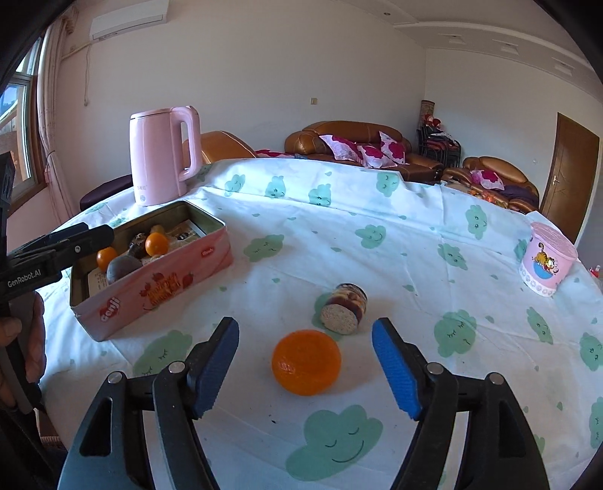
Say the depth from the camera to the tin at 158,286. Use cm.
19.9 centimeters
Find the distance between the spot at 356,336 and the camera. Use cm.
18.6 centimeters
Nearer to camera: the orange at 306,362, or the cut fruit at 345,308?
the orange
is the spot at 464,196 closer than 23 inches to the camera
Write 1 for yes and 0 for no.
1
